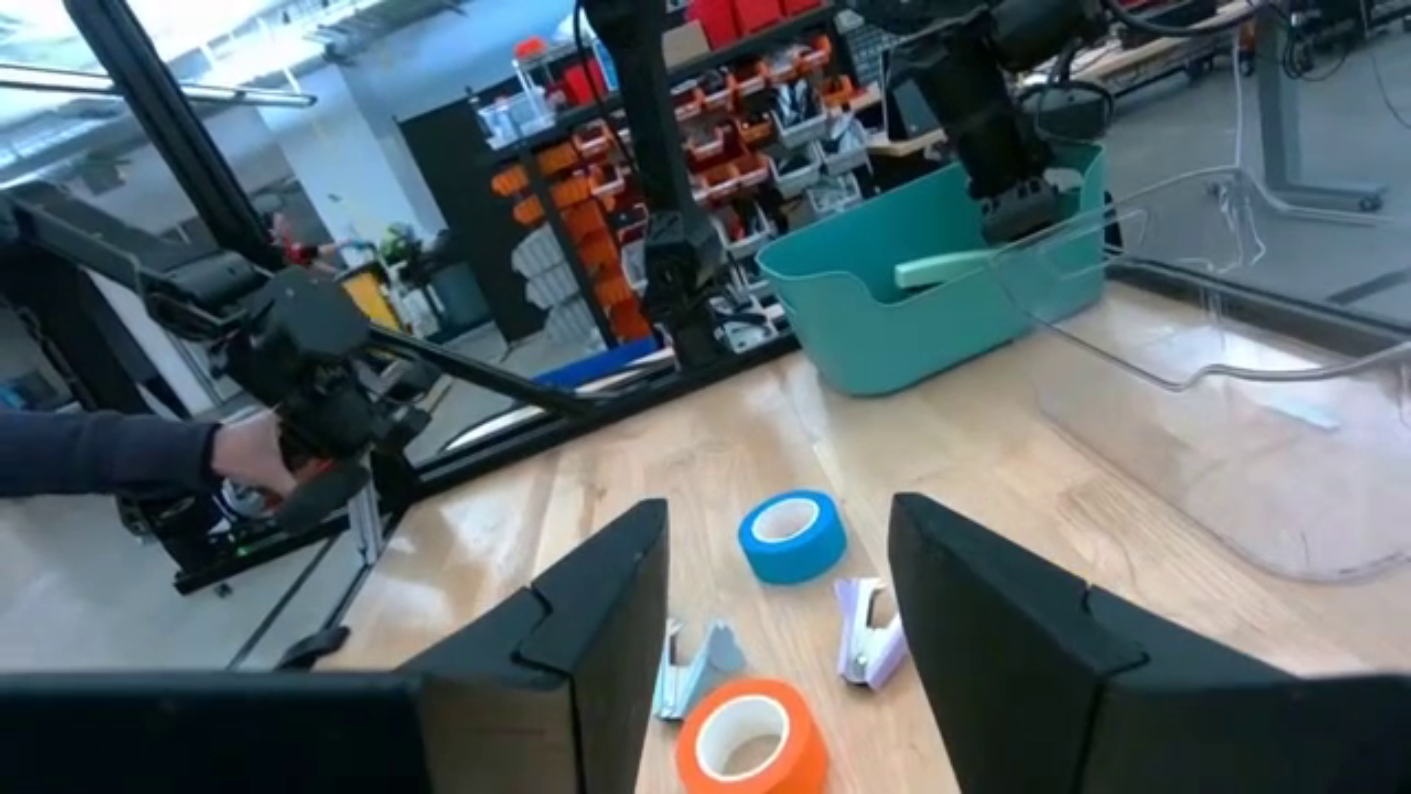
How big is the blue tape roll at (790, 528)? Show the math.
Physical size ≈ 5.9 cm
Edge pixels: (748, 560), (836, 516)
Size in pixels = sqrt((836 - 748)^2 + (560 - 516)^2) = 98 px
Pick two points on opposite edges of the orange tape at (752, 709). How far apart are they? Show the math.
Physical size ≈ 6.2 cm
Edge pixels: (682, 735), (821, 735)
Size in pixels = 821 - 682 = 139 px
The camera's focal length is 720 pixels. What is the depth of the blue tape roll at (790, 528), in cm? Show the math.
Depth = focal length * physical size / size in pixels = 720 * 5.9 / 98 = 43.3 cm
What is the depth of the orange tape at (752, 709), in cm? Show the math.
Depth = focal length * physical size / size in pixels = 720 * 6.2 / 139 = 32.1 cm
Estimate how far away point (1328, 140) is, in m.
3.031
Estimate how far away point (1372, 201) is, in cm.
246.3
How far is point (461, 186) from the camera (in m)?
3.991
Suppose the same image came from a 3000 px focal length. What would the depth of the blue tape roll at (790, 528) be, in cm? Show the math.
Depth = focal length * physical size / size in pixels = 3000 * 5.9 / 98 = 180.6 cm
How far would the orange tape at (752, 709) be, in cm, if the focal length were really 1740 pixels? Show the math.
Depth = focal length * physical size / size in pixels = 1740 * 6.2 / 139 = 77.6 cm
